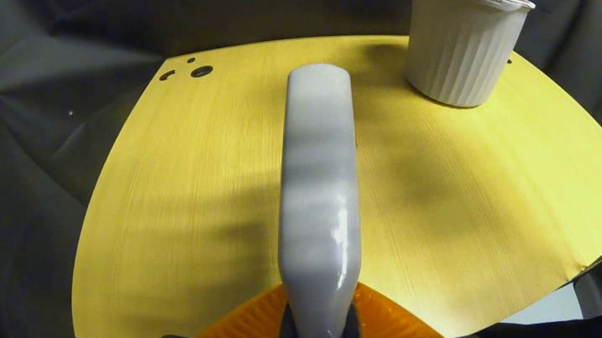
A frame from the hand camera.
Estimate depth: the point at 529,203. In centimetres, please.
29.0
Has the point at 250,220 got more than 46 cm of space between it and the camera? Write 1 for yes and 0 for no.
0
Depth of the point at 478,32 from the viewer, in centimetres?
29.6
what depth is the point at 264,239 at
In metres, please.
0.308
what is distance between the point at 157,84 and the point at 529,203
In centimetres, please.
84.6
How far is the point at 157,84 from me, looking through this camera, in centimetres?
60.5
